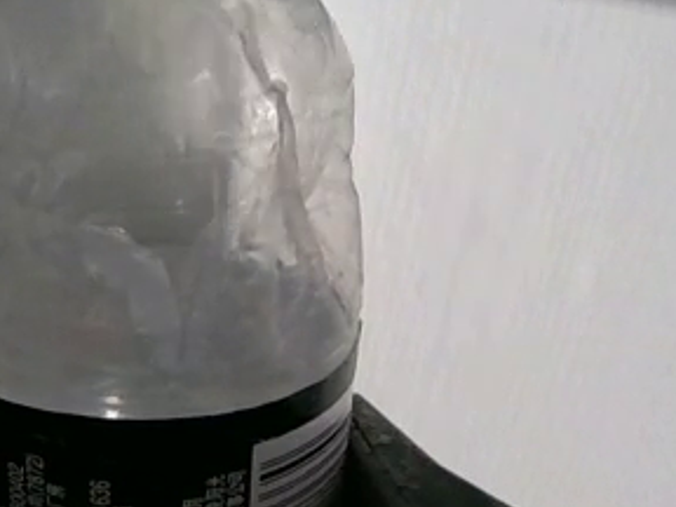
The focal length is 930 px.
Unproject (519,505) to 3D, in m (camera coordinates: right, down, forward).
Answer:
(0.039, 0.055, 0.208)

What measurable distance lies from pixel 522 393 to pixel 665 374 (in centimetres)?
3.5

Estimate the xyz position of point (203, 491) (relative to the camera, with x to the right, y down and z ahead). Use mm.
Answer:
(-14, 25, 95)

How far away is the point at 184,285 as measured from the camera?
9.0 cm

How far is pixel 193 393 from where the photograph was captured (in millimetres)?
92

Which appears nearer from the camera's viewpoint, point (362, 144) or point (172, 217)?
point (172, 217)

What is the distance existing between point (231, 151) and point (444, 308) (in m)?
0.097

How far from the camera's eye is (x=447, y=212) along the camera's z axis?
6.77 inches

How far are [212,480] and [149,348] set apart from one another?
1.6cm

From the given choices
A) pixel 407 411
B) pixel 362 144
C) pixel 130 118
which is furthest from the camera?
pixel 407 411

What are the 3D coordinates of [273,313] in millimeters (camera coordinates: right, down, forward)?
(-7, 6, 96)

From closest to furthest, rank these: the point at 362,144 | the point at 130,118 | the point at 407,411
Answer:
the point at 130,118 → the point at 362,144 → the point at 407,411

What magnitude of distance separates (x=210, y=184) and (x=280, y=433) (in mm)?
28

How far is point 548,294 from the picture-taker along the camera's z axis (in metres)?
0.189

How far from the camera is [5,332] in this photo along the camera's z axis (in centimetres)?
9.0

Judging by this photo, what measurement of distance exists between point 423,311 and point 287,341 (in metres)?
0.083

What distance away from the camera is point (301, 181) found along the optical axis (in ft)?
0.326

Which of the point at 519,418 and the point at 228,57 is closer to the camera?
the point at 228,57

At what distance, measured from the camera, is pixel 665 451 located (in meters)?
0.219

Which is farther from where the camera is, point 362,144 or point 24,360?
point 362,144

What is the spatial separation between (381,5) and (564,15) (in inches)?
1.36

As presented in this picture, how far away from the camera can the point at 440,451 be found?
19.3 centimetres

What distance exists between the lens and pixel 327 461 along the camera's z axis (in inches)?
4.28
